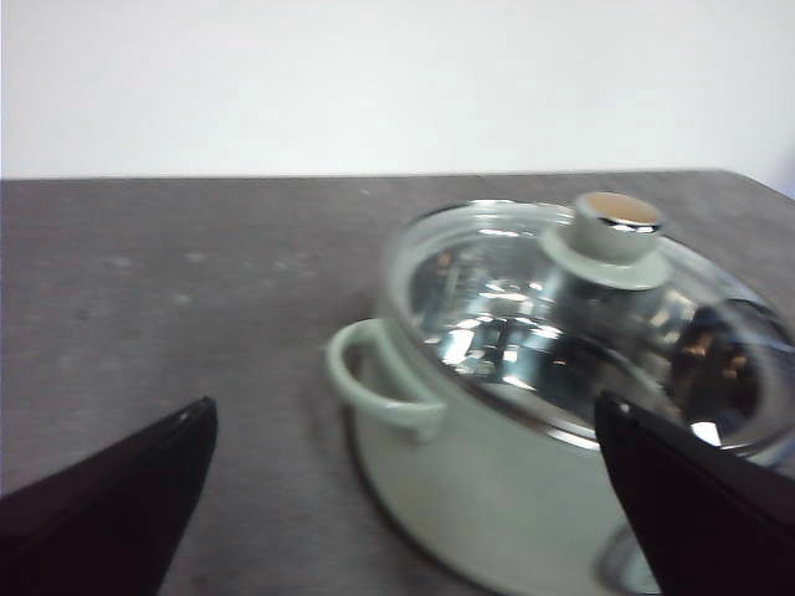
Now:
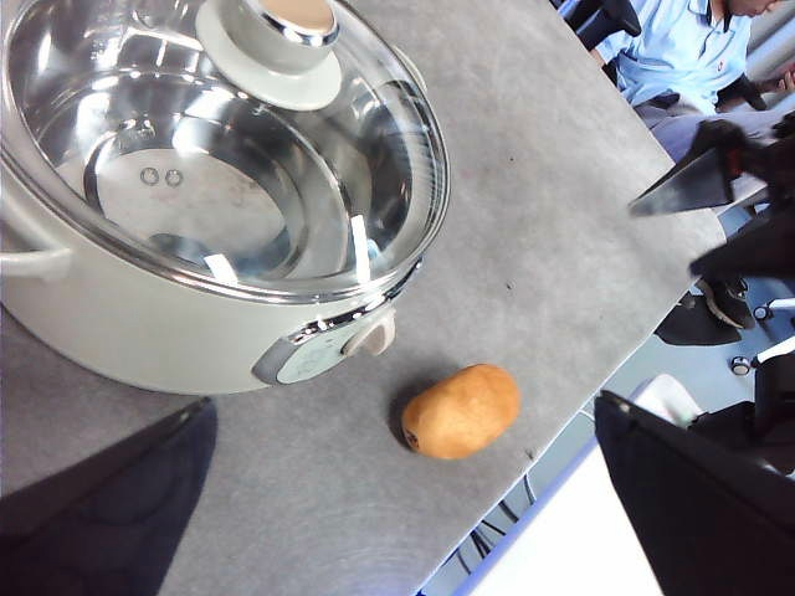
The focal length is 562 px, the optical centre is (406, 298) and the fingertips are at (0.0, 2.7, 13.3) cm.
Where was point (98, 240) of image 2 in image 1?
[472, 390]
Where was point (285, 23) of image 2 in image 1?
[616, 220]
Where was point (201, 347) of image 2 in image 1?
[547, 520]
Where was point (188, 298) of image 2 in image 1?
[542, 452]
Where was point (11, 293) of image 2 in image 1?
[382, 466]
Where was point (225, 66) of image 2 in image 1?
[567, 264]
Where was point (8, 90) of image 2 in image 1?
[410, 301]
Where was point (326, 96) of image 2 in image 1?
[652, 278]
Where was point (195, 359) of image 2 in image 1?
[539, 538]
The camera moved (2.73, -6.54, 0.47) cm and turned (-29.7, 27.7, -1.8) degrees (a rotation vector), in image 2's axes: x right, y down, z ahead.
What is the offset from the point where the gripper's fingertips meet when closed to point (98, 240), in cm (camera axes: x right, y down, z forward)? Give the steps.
Match in image 1: (472, 390)
Lens distortion: small
Corrected for the turn = (472, 390) rotated by (29.7, -27.7, 1.8) degrees = (181, 76)
Disparity in y = 76 − 240 = -164 px
Pixels from centre = 76 − 298 = -222 px
Depth = (focal length × move down − pixels from centre × move ahead) ÷ disparity = (562 × (-6.54) − (-222) × 0.47) ÷ (-164) = (-3675.48 − (-104.34)) ÷ (-164) = -3571.14 ÷ (-164) = 21.8 cm
Right of the camera ≈ -11.8 cm
Down from the camera ≈ -2.3 cm
From the fingertips = (right, down, depth) − fingertips = (-11.8, -2.3, 21.8) − (0.0, 2.7, 13.3) = (-11.8, -5.0, 8.5) cm
Is that point where the fingertips would close? no
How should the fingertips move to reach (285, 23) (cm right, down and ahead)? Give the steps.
Match in image 1: (616, 220)
Lens distortion: small
Corrected for the turn = (616, 220) rotated by (29.7, -27.7, 1.8) degrees = (351, -118)
Disparity in y = -118 − 23 = -141 px
Pixels from centre = -118 − 298 = -416 px
Depth = (focal length × move down − pixels from centre × move ahead) ÷ disparity = (562 × (-6.54) − (-416) × 0.47) ÷ (-141) = (-3675.48 − (-195.52)) ÷ (-141) = -3479.96 ÷ (-141) = 24.7 cm
Right of the camera = (x − centre x) × depth ÷ focal length = (285 − 406) × 24.7 ÷ 562 = -5.3 cm
Down from the camera = (y − centre y) × depth ÷ focal length = (23 − 298) × 24.7 ÷ 562 = -12.1 cm
From the fingertips = (right, down, depth) − fingertips = (-5.3, -12.1, 24.7) − (0.0, 2.7, 13.3) = (-5.3, -14.8, 11.4) cm
Is that point where the fingertips would close? no
